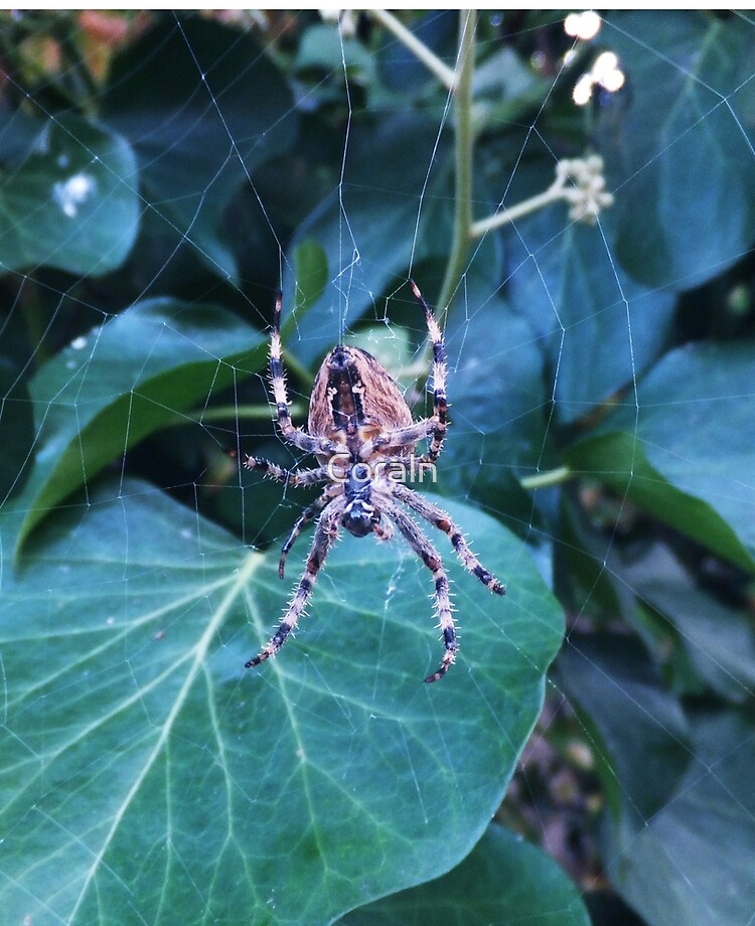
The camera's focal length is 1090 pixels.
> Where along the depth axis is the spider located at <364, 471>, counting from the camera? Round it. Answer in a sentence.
Relative to the camera, the spider located at <364, 471> sits at a depth of 4 inches.
